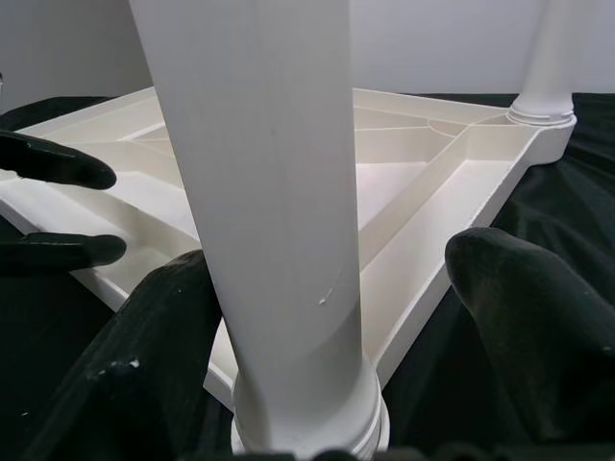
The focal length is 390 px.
Which of the spot at <212, 323> and the spot at <208, 405> is at the greater distance from the camera? Reply in plain English.
Depth comparison of the spot at <212, 323> and the spot at <208, 405>: the farther is the spot at <208, 405>.
Tell me by how much the spot at <99, 264> is farther from the camera than the spot at <330, 131>. A rough figure will do. Reply in plain English.
The depth gap between the spot at <330, 131> and the farther spot at <99, 264> is 139 mm.
How distant is the spot at <99, 264> from the spot at <208, 405>? A rough figure will do. Reply in plain English.
Measured point to point, the spot at <208, 405> and the spot at <99, 264> are 105 mm apart.
Which lies at the greater depth: the spot at <207, 111> or the spot at <167, 200>? Reply in plain English.
Between the spot at <207, 111> and the spot at <167, 200>, the one lying at greater depth is the spot at <167, 200>.
